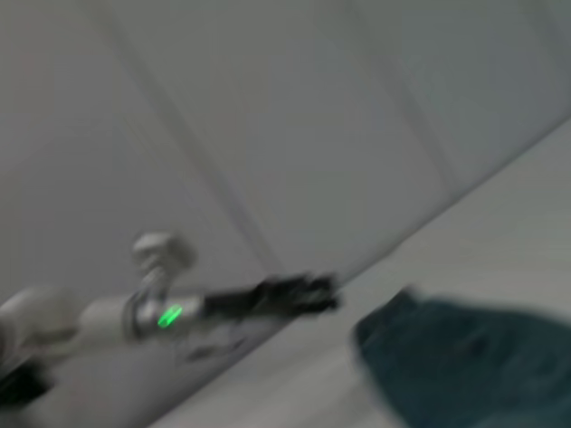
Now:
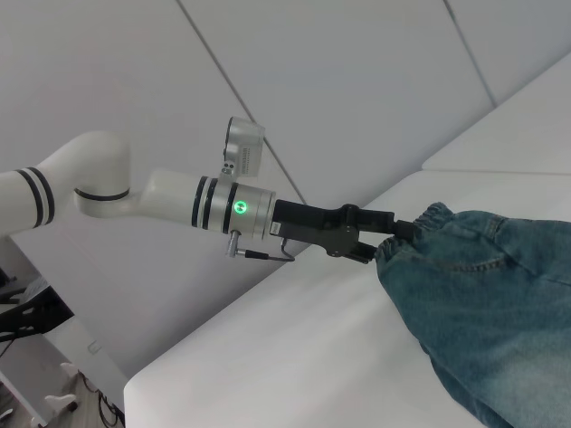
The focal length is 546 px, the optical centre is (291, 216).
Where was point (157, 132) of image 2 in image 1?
[144, 217]
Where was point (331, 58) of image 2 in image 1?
[312, 150]
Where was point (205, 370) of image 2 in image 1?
out of view
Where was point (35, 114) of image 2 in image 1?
[26, 199]
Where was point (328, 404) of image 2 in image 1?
out of view
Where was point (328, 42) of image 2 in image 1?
[309, 136]
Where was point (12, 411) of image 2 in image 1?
out of view
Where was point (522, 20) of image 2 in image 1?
[489, 119]
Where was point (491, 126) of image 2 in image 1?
[463, 216]
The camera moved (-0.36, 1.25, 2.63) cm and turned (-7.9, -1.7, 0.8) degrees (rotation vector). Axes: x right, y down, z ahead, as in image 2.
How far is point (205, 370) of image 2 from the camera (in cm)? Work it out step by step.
In image 1: out of view, so can't triangulate
Depth ≈ 69.5 cm
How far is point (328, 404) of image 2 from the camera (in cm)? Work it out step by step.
In image 1: out of view, so can't triangulate
Depth ≈ 48.8 cm
